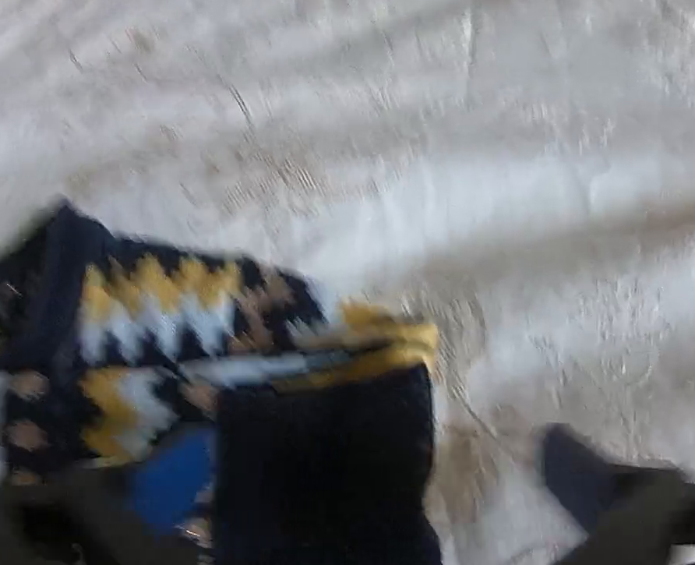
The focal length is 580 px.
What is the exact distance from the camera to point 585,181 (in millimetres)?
219

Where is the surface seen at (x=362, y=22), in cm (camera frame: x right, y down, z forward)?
(0.7, -14.7, 30.5)

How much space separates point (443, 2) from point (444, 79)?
0.085 metres

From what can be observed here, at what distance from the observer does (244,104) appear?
26.6 centimetres

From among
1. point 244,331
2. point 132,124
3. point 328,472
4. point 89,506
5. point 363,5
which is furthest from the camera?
point 363,5

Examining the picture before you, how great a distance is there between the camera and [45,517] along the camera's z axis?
0.247 ft

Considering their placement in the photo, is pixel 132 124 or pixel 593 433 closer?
pixel 593 433

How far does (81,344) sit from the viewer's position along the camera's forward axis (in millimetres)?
191

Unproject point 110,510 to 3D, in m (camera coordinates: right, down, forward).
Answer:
(-0.035, 0.033, 0.076)

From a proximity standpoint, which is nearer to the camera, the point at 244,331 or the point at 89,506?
the point at 89,506

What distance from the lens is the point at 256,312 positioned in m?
0.196

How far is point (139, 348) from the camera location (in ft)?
0.629

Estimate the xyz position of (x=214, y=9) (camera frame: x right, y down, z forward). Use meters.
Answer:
(-0.084, -0.170, 0.328)

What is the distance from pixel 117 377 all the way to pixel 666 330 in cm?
18.0

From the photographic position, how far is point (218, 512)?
0.490 ft

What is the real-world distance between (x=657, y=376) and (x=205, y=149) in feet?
0.665

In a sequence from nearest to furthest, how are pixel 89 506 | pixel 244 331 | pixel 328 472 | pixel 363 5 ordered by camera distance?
1. pixel 89 506
2. pixel 328 472
3. pixel 244 331
4. pixel 363 5

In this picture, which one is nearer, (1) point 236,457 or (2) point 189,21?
(1) point 236,457

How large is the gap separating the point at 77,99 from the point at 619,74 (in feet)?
0.953

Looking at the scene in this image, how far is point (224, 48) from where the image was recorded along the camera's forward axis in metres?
0.298

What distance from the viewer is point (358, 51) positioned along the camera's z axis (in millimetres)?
286

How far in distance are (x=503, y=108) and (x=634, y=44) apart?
106mm

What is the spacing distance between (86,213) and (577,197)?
0.676ft
